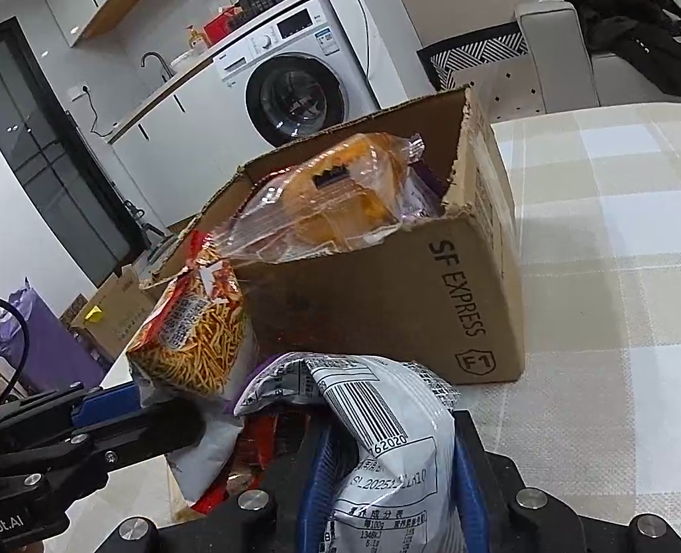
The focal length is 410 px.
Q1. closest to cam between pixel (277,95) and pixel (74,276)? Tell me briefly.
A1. Should be pixel (74,276).

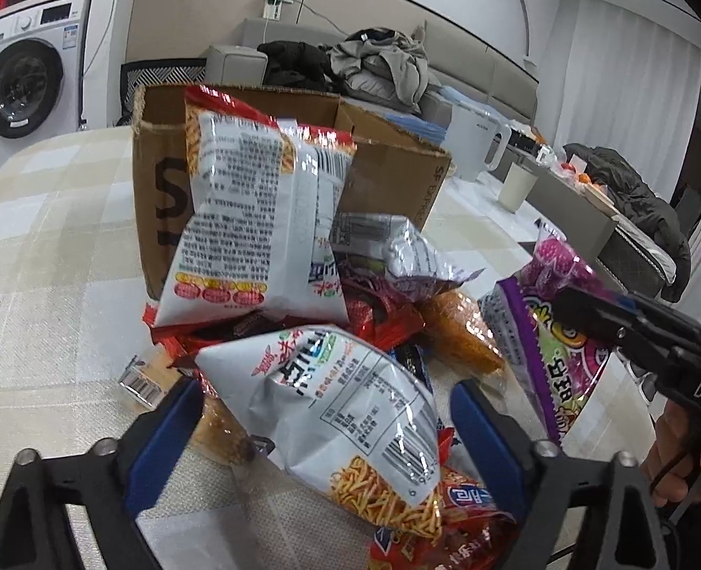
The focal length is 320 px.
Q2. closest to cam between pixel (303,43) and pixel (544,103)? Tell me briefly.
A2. Should be pixel (303,43).

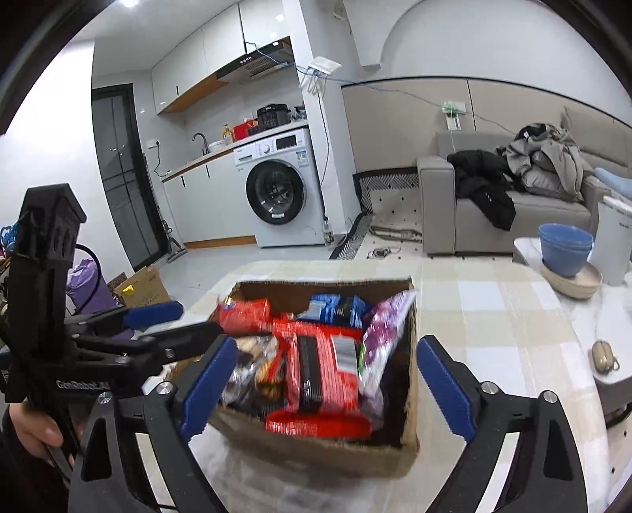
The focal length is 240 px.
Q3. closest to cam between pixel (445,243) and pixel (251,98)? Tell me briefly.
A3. Should be pixel (445,243).

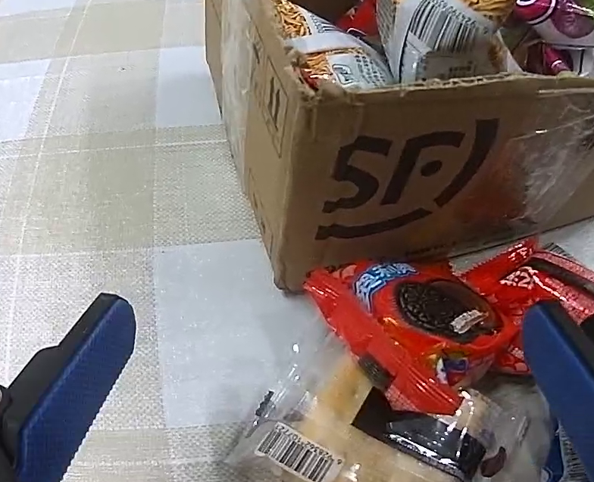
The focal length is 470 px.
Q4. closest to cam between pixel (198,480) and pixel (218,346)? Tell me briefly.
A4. Should be pixel (198,480).

